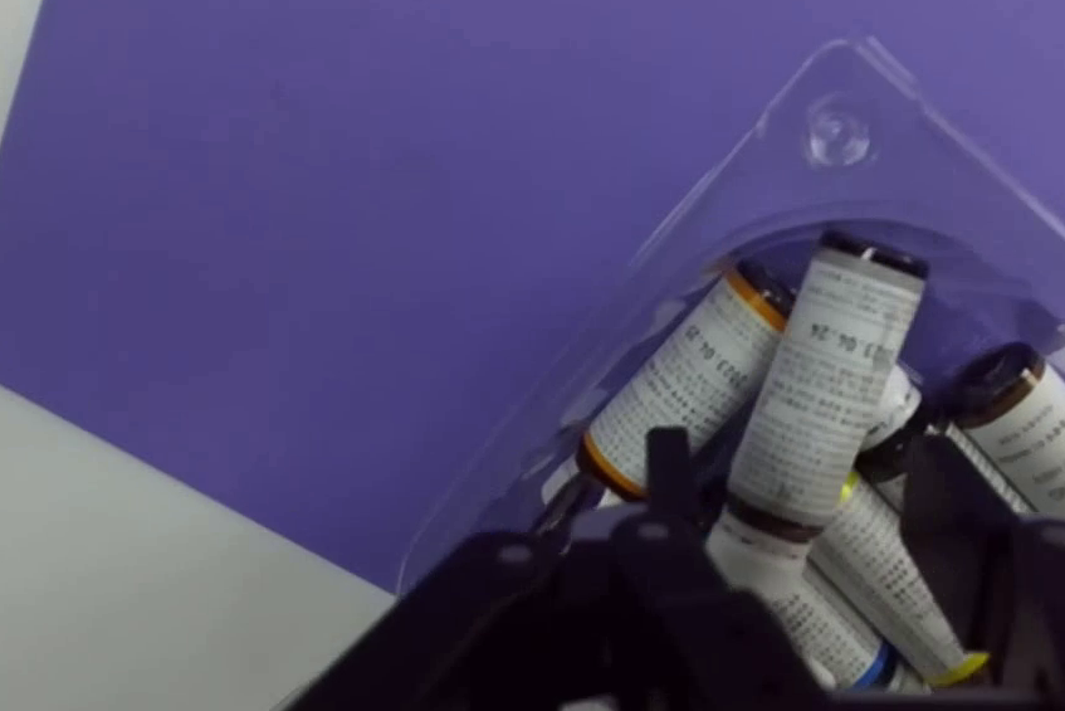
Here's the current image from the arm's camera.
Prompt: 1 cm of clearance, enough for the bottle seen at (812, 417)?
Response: No

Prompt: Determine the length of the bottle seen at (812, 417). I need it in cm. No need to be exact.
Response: 7

